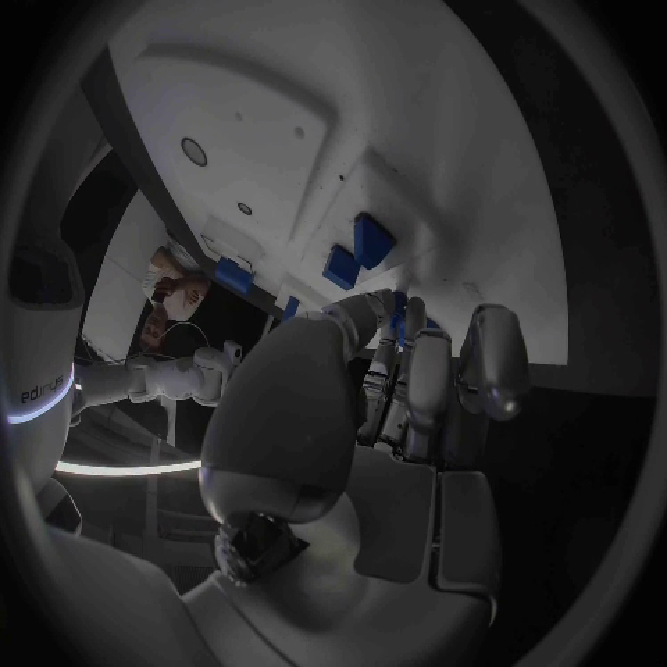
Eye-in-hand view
The camera's distance to the spot at (232, 280) is greater than its distance to the spot at (325, 218) by 15 centimetres.
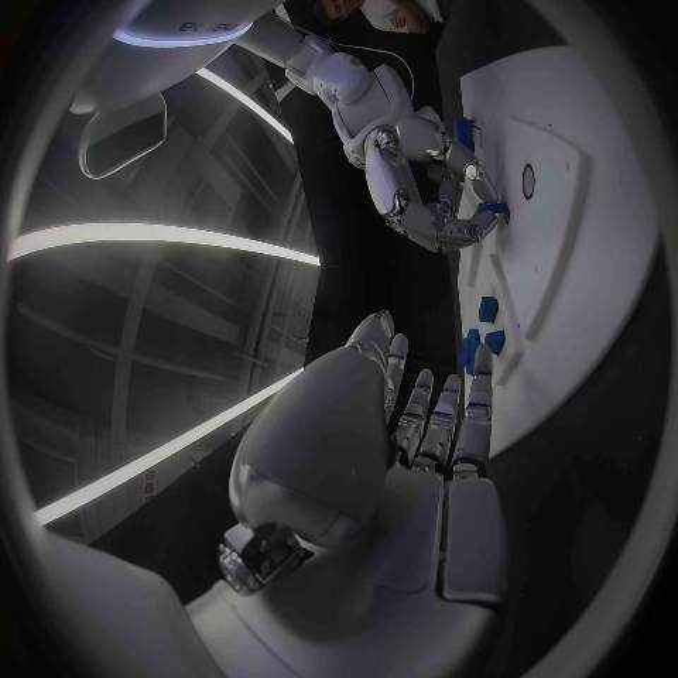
The camera's distance to the spot at (245, 304) is greater than its distance to the spot at (324, 252) by 59 centimetres.
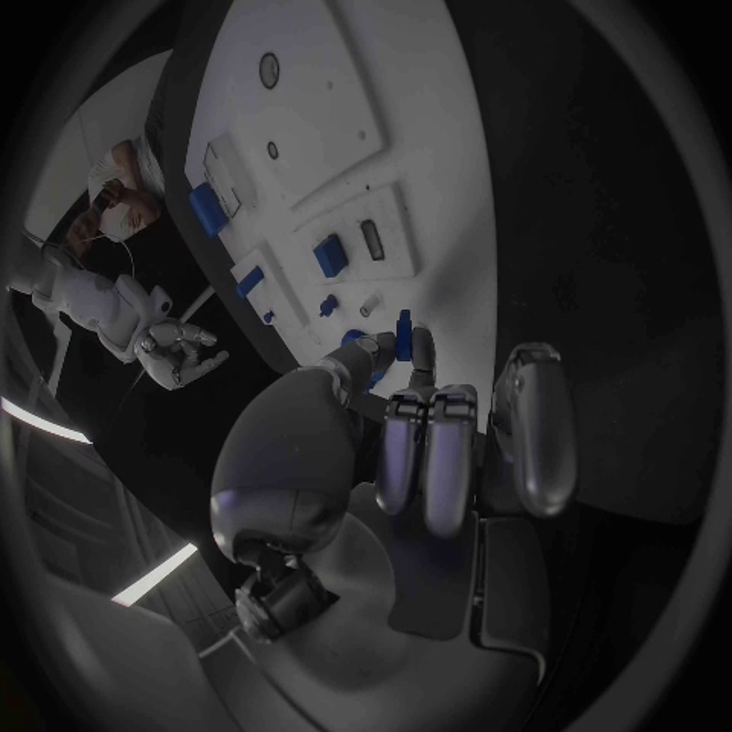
The camera's distance to the spot at (494, 331) is greater than its distance to the spot at (511, 214) by 5 centimetres.
